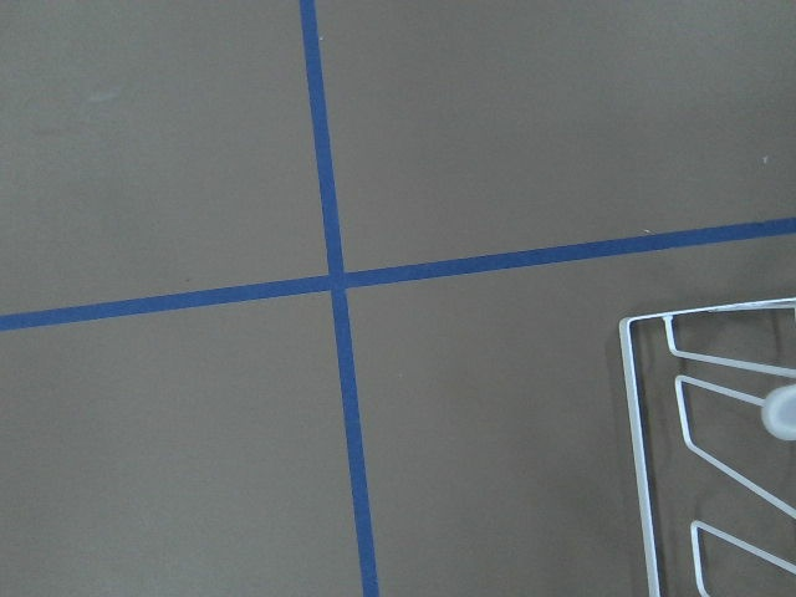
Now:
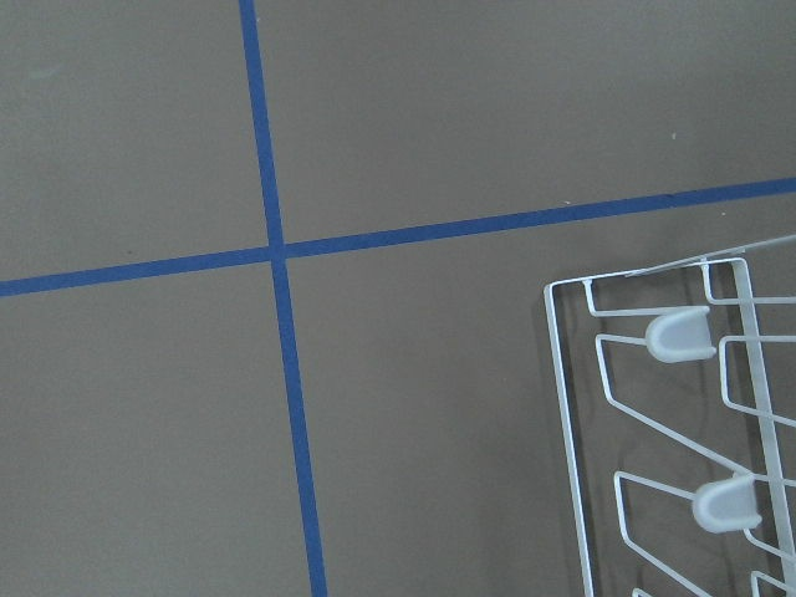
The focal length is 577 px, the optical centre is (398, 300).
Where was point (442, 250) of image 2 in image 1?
[510, 281]
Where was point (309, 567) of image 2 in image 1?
out of view
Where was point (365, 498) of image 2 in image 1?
[426, 537]
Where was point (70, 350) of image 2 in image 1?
[129, 378]
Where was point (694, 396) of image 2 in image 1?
[780, 441]
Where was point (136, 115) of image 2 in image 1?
[194, 138]
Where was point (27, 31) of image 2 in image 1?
[85, 51]
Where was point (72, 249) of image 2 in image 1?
[131, 276]
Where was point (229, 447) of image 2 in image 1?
[288, 481]
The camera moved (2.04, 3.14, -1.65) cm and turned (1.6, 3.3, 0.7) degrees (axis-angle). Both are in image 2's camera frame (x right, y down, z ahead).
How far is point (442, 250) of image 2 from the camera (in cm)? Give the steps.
Match in image 1: (510, 281)
Lens distortion: small
Without the rotation = (510, 281) rotated by (-1.6, -3.3, -0.7) degrees = (476, 296)
Shift in y = 296 - 250 = 46 px
Pixels from centre = 296 - 300 = -4 px
Depth = (focal length × move down - pixels from centre × move ahead) / shift = (577 × 3.14 - (-4) × (-1.65)) / 46 = (1811.78 - 6.6) / 46 = 1805.18 / 46 = 39.2 cm
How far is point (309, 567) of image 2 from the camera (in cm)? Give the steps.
Match in image 1: out of view, so can't triangulate
Depth ≈ 38.3 cm
